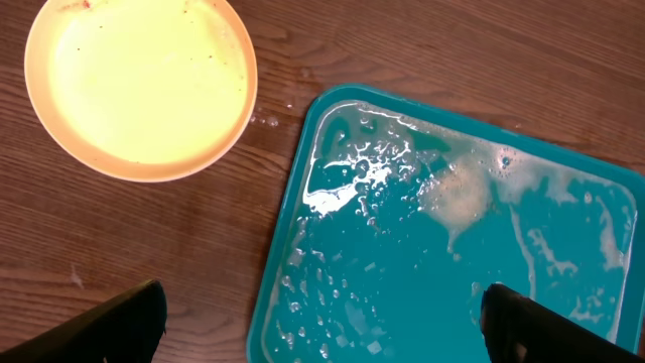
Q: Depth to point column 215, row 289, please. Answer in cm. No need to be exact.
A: 31
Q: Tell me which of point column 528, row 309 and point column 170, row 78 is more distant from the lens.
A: point column 170, row 78
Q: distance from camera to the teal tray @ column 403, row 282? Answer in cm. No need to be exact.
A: 33
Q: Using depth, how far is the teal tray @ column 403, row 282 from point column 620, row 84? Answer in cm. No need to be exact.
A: 35
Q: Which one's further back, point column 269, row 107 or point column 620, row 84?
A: point column 620, row 84
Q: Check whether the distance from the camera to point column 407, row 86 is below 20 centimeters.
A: no
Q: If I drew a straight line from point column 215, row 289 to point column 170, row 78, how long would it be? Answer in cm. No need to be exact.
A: 20
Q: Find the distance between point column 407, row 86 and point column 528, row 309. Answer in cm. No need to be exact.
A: 30
